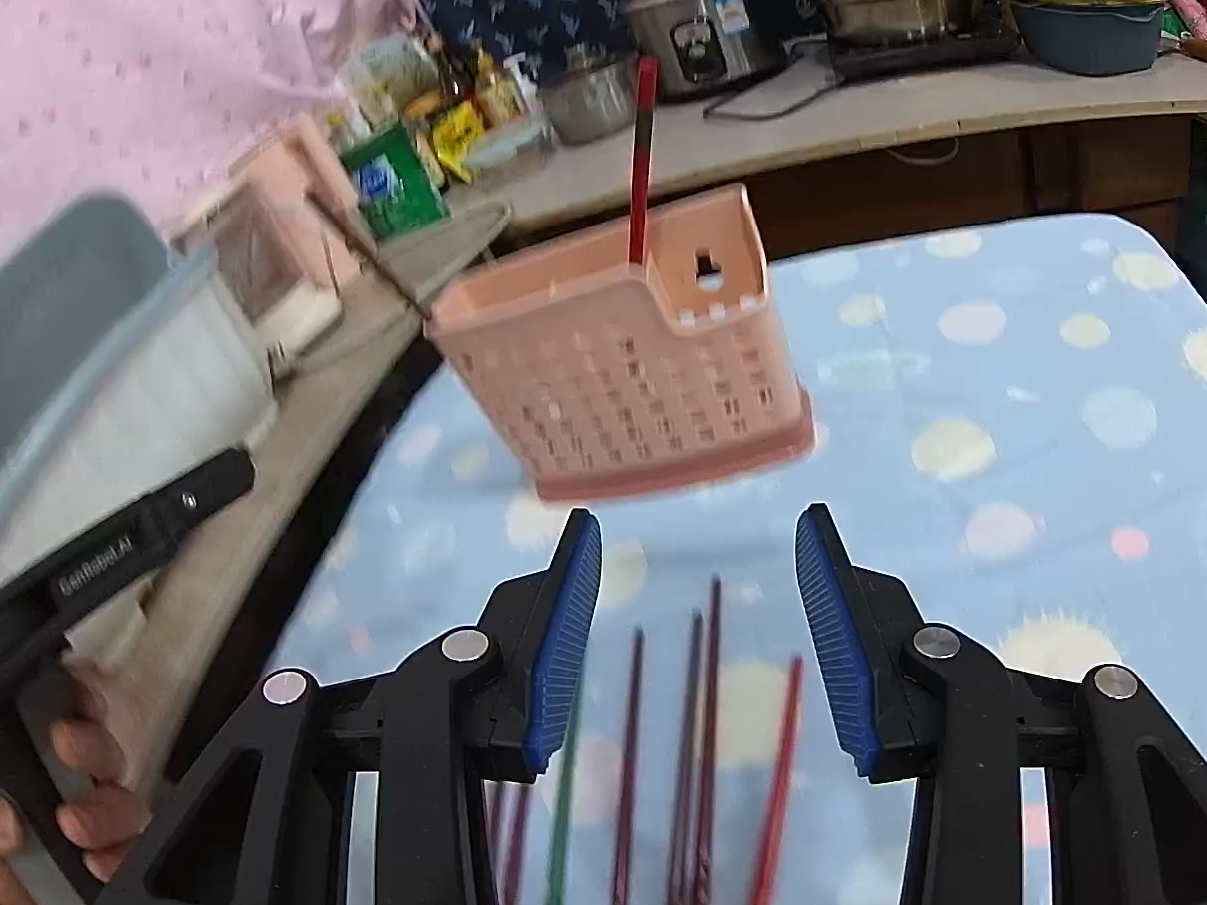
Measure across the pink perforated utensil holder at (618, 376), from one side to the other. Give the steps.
Physical size ≈ 15.9 cm
Edge pixels: (578, 232), (656, 489)
Size in the image = √((656 - 578)² + (489 - 232)²) = 269 px
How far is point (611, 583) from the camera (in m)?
0.329
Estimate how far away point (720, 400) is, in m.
0.334
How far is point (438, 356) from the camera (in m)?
0.687
